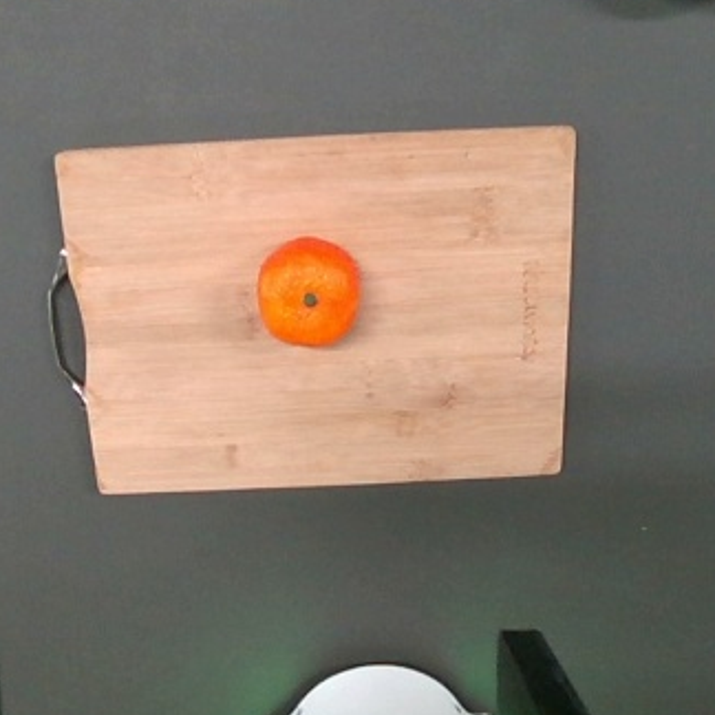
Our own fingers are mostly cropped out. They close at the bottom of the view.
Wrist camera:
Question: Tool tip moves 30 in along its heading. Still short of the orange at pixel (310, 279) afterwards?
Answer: nope

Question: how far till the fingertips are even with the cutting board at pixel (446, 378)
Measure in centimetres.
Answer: 42.2 cm

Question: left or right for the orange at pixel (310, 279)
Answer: right

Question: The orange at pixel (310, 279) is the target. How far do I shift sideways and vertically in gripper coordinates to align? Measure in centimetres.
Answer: right 1.3 cm, up 8.2 cm

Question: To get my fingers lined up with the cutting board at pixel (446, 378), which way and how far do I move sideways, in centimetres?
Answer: right 10.6 cm

